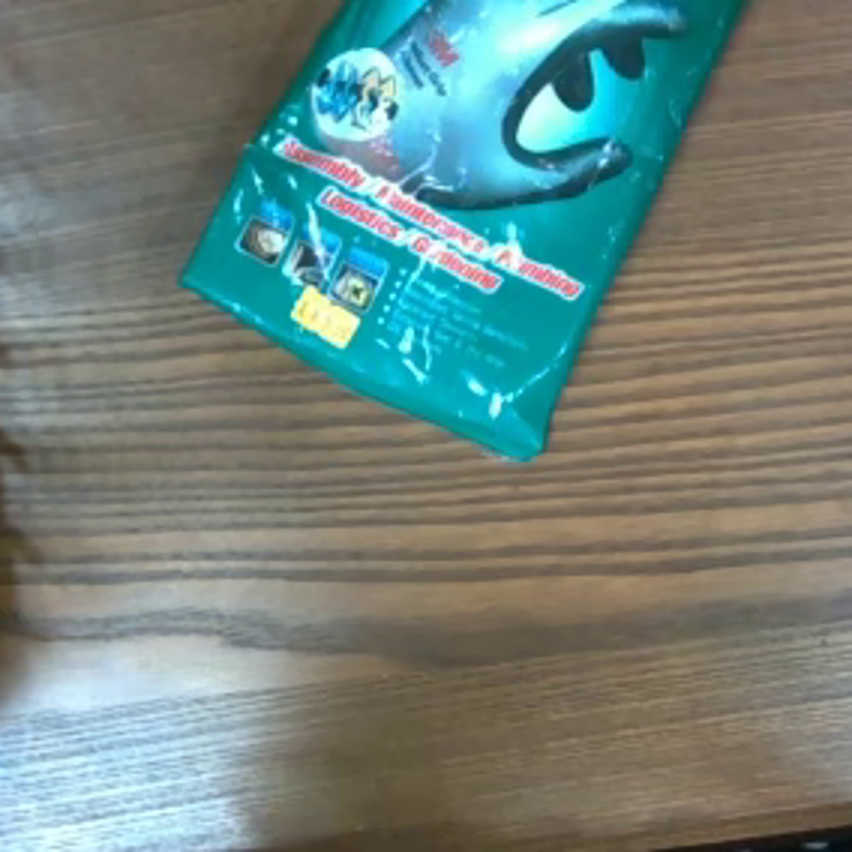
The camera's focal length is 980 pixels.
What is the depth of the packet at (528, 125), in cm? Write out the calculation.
Physical size: about 12.5 cm
Endpoints: (328, 30), (656, 186)
Size in the image = sqrt((656 - 328)^2 + (186 - 30)^2) = 363 px
Distance = focal length * physical size / size in the image = 980 * 12.5 / 363 = 33.7 cm
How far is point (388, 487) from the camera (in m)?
0.362
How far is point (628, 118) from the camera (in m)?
0.337
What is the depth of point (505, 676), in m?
0.370
